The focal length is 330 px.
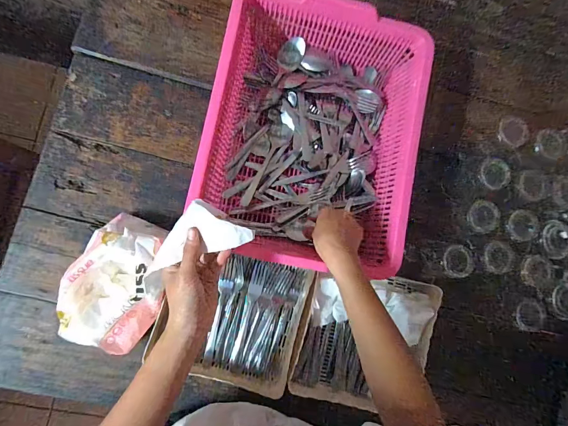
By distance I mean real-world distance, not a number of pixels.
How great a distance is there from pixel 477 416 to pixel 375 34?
671 mm

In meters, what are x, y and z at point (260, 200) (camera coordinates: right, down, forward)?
(-0.041, -0.021, 0.557)

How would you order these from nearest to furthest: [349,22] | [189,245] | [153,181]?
[189,245] → [349,22] → [153,181]

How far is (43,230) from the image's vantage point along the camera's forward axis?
53.3 centimetres

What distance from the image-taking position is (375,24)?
500mm

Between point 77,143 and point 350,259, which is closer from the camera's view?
point 350,259

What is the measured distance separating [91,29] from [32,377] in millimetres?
583

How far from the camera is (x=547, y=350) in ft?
1.778

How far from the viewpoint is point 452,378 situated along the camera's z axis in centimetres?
62.2

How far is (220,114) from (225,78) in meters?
0.050

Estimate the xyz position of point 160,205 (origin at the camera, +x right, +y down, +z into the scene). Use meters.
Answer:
(-0.212, -0.013, 0.561)

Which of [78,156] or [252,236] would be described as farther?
[78,156]

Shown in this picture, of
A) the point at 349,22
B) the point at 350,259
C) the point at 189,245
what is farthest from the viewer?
the point at 349,22

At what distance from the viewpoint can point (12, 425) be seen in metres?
1.086

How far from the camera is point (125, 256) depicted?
45.4cm

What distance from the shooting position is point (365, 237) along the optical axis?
0.559 meters

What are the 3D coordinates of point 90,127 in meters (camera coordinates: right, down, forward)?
(-0.333, -0.146, 0.557)

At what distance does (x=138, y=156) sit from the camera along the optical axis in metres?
0.561

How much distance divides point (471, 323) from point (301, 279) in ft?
1.049

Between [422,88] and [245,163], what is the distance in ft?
0.989

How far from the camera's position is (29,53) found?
1563 mm

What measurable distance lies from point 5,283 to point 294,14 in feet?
2.039

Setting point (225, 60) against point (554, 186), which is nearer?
point (225, 60)
